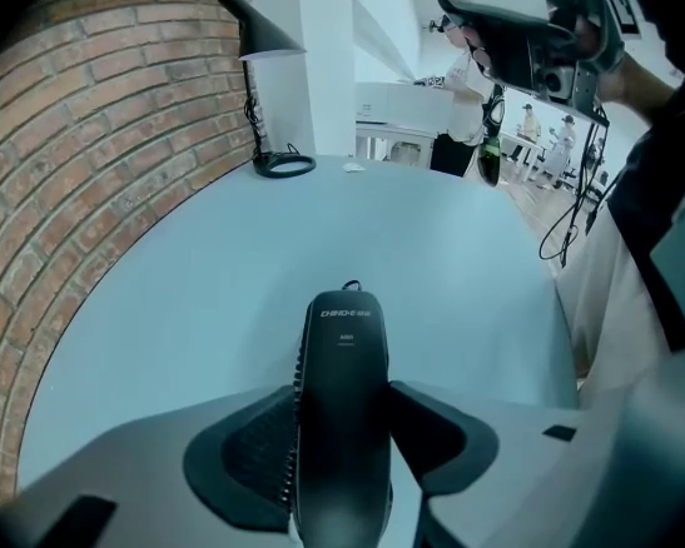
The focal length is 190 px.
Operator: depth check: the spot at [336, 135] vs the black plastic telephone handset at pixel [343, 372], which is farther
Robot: spot at [336, 135]
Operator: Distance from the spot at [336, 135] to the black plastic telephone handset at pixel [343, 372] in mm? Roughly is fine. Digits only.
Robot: 822
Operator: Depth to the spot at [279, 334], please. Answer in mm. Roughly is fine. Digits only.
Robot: 167
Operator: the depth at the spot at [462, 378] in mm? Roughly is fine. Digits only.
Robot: 135
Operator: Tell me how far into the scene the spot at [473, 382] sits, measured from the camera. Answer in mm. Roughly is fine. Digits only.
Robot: 131
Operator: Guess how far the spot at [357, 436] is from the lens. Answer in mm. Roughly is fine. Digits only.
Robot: 83
